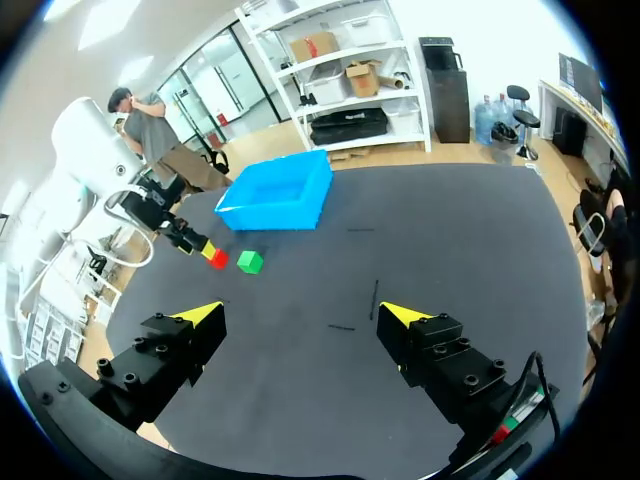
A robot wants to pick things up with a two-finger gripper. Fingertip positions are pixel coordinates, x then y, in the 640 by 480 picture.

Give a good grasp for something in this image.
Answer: [[246, 278], [261, 252]]

